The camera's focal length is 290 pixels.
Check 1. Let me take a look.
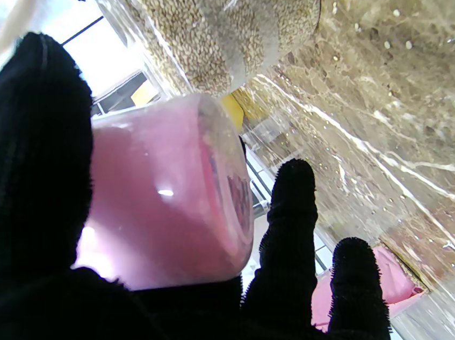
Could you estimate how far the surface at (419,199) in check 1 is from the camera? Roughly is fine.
About 18 centimetres from the camera.
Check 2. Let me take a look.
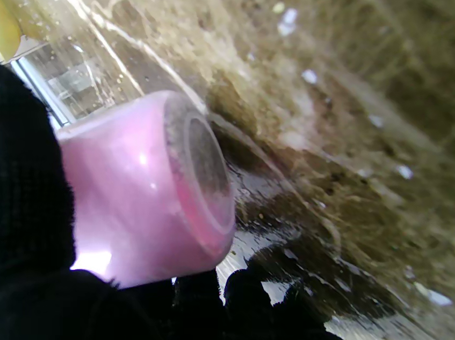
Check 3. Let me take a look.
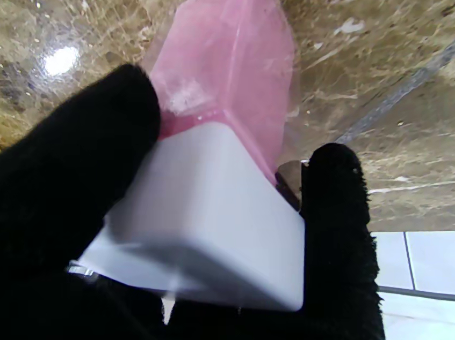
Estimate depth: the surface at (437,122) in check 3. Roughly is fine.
The camera is 21 centimetres from the surface at (437,122) in check 3.
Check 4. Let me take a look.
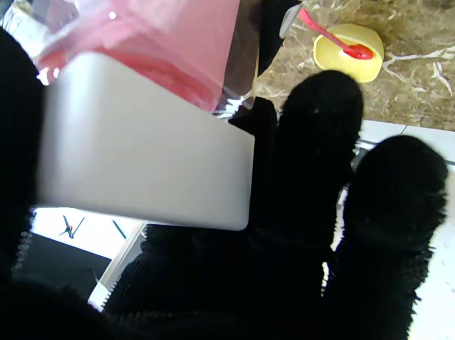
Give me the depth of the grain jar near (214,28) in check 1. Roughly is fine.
Approximately 13 centimetres.
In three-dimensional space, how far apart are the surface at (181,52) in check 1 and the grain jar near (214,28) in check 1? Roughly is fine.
Around 2 centimetres.
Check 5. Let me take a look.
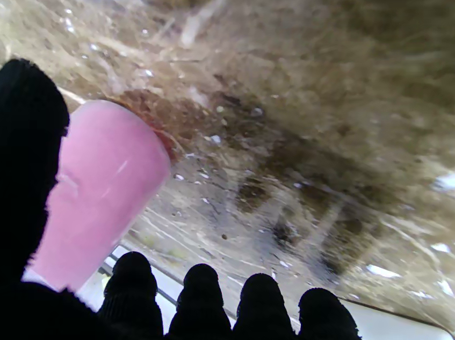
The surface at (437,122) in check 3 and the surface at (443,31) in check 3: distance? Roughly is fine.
My estimate is 7 centimetres.
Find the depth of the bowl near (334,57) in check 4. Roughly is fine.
Approximately 46 centimetres.
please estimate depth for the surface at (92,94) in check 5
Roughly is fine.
The camera is 14 centimetres from the surface at (92,94) in check 5.
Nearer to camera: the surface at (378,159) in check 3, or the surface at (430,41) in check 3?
Going with the surface at (430,41) in check 3.
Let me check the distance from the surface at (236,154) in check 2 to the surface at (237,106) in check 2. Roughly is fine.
They're about 2 centimetres apart.
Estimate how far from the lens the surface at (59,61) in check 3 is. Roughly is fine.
Roughly 20 centimetres.
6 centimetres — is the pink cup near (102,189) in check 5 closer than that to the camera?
no
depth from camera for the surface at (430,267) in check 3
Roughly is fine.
It's roughly 43 centimetres from the lens.
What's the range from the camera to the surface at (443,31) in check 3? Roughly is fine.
Somewhere near 16 centimetres.
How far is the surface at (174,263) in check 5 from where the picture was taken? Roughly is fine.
The camera is 37 centimetres from the surface at (174,263) in check 5.
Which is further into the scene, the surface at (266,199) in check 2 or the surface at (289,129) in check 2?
I think the surface at (266,199) in check 2.
